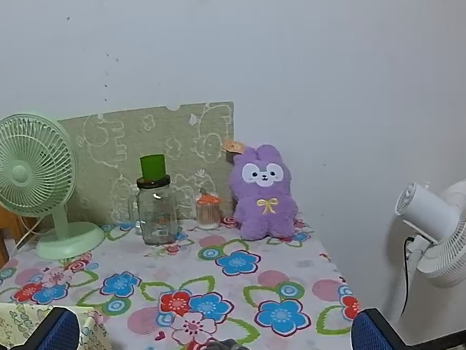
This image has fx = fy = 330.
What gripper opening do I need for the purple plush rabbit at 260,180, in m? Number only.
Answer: 0.120
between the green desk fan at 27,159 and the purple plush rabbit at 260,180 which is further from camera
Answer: purple plush rabbit
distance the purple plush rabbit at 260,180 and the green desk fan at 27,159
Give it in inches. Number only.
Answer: 18.9
